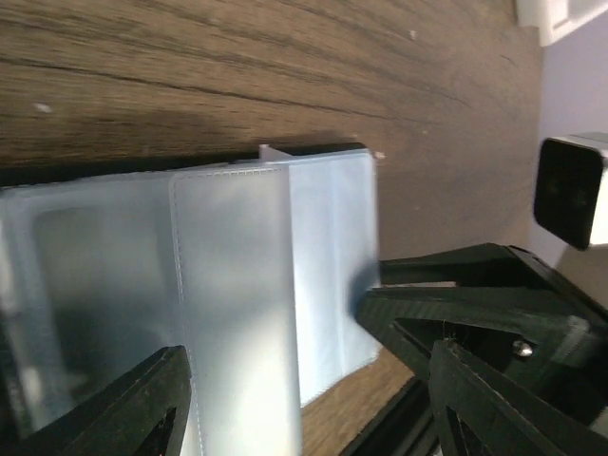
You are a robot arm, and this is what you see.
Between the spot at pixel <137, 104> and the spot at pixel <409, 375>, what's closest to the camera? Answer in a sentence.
It looks like the spot at pixel <137, 104> is nearer.

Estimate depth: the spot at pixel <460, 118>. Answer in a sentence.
I'd estimate 28.8 cm.

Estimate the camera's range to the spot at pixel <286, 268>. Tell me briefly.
Roughly 11.8 cm from the viewpoint.

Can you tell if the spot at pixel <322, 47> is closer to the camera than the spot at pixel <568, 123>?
yep

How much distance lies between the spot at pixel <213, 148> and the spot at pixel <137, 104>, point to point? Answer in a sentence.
I'd say 2.6 cm.

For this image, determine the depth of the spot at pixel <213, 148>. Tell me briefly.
Estimated at 11.8 cm.

